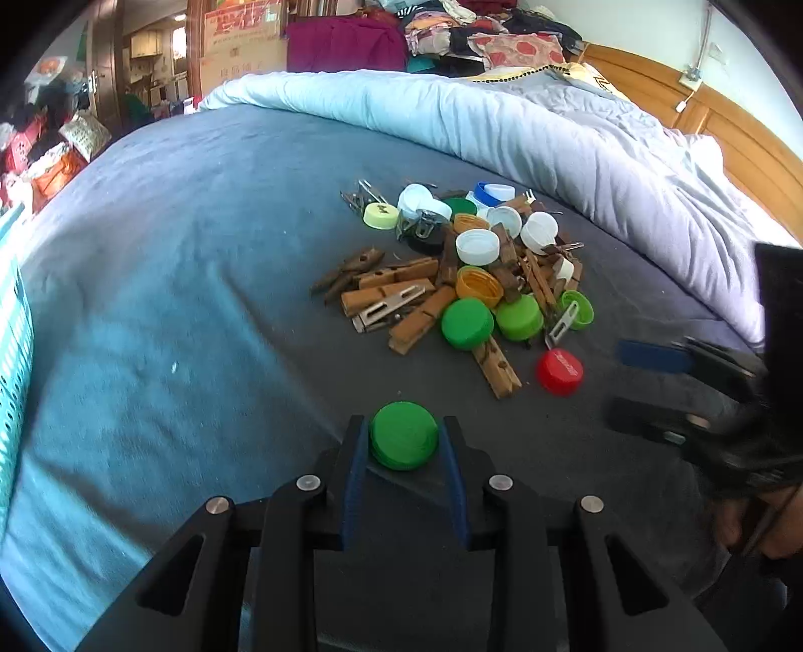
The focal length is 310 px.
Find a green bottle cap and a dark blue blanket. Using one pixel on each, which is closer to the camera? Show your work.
Green bottle cap: pixel (403, 435), depth: about 12.2 cm
Dark blue blanket: pixel (150, 260), depth: about 18.6 cm
Depths: 12.2 < 18.6
Closer to the camera: green bottle cap
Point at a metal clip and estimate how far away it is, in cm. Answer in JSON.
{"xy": [388, 308], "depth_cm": 17.7}
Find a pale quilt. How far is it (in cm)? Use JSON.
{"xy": [553, 136], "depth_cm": 30.2}
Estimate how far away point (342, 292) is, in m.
0.185
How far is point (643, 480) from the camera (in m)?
0.131
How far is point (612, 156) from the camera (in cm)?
27.8
